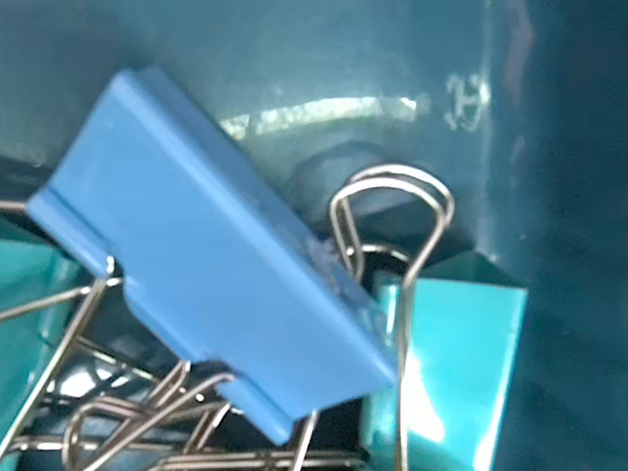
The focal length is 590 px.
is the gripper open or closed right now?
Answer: can't tell, its jaws aren't visible
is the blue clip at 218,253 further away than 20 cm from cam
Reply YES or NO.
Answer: NO
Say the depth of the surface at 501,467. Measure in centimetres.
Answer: 13.3 cm
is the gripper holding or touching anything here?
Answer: i can't see the gripper in this view, so i can't tell if it's holding or touching anything.
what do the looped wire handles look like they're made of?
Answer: shiny silver metal
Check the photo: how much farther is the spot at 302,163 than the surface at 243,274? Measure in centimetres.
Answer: 2.7 cm
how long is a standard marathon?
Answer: a marathon is about 42.2 kilometres, or 26.2 miles.
